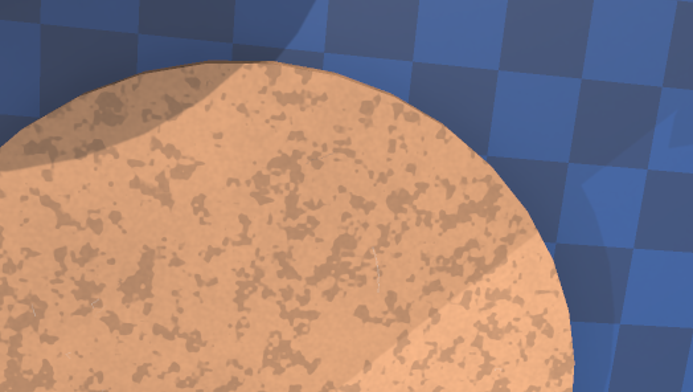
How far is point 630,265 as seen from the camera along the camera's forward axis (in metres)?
0.135

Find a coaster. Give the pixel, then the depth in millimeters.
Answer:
[232,325], 128 millimeters

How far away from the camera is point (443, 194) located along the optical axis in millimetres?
126

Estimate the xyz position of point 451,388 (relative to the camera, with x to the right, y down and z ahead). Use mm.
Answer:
(15, 28, 133)

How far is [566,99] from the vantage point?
12.8cm

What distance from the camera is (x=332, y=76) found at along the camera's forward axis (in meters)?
0.121

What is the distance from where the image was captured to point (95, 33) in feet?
0.401

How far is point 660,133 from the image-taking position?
0.130 meters

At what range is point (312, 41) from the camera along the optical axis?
12.4cm

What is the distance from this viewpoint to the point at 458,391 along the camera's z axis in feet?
0.438
